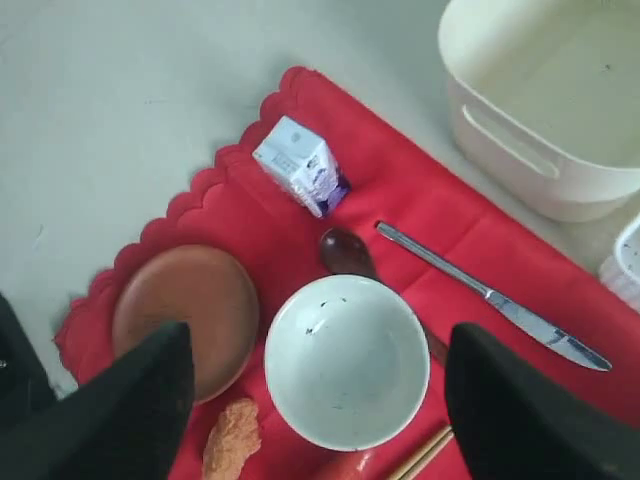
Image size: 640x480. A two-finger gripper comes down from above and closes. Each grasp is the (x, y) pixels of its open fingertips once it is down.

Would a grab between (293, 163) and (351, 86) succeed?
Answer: No

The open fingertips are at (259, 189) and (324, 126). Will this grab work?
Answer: Yes

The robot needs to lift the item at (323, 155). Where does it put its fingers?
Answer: [[269, 203], [329, 125]]

